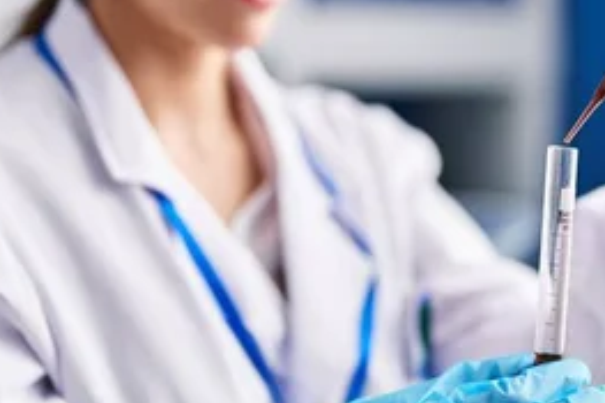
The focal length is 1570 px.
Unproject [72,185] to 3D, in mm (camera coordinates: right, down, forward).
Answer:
(-183, -13, 1257)

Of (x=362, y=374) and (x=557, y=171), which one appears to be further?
(x=362, y=374)

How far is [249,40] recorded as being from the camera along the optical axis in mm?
1275

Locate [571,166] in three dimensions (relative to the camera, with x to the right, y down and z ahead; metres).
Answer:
(0.18, -0.02, 1.06)

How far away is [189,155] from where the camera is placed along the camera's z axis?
140 centimetres

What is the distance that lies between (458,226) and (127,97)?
1.21ft

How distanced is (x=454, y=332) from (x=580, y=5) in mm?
1423

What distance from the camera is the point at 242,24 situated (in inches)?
49.4

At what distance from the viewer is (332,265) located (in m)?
1.38

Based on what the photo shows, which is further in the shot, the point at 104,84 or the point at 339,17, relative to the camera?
the point at 339,17

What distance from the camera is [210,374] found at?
4.07 feet

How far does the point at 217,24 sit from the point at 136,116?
0.11m

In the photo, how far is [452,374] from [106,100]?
0.45 meters

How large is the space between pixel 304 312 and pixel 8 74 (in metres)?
0.32

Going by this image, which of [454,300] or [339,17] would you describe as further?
[339,17]

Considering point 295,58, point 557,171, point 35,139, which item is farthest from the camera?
point 295,58

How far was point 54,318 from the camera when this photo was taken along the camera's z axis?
1.19 metres

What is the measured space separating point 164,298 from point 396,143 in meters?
0.37

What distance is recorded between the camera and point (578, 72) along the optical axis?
274 centimetres

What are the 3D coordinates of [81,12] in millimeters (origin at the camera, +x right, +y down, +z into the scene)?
(-189, -162, 1352)

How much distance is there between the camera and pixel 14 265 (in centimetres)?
116

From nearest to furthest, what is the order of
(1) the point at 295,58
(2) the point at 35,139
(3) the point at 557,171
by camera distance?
1. (3) the point at 557,171
2. (2) the point at 35,139
3. (1) the point at 295,58

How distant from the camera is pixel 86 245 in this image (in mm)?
1235
